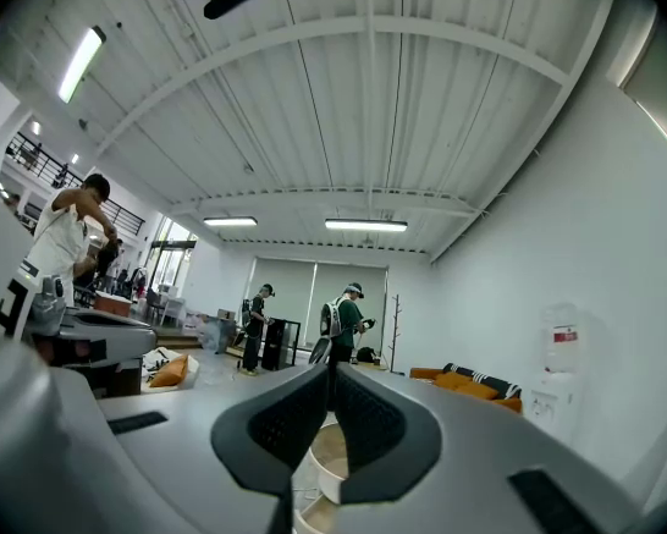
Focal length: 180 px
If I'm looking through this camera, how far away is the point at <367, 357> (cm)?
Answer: Approximately 343.2 centimeters.
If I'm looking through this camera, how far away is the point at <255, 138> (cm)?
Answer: Approximately 175.0 centimeters.
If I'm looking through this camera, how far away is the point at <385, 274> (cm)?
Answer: Approximately 406.6 centimeters.
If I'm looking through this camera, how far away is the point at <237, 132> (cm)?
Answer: Approximately 165.7 centimeters.
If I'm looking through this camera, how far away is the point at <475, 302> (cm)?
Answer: Approximately 212.3 centimeters.
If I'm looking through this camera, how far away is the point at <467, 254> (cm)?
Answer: Approximately 248.6 centimeters.
